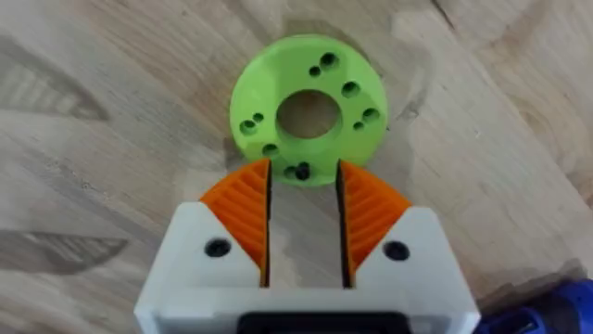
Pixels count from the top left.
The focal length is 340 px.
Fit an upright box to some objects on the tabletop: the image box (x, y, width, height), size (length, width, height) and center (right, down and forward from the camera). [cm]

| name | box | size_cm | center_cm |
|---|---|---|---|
| green plastic disc | [230, 34, 158, 152] | [8.4, 8.2, 2.1] | [0.7, -3.1, 19.4] |

